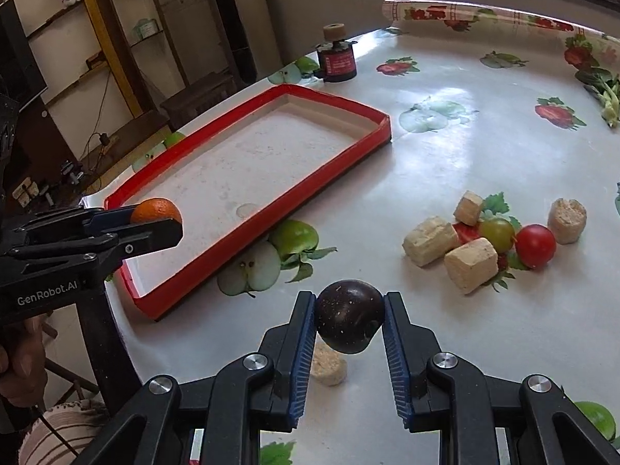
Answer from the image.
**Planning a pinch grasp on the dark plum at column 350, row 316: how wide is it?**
25 mm.

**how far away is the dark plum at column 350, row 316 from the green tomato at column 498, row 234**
151 mm.

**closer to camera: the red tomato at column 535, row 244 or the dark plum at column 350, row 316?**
The dark plum.

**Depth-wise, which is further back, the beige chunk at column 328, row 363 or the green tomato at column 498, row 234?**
The green tomato.

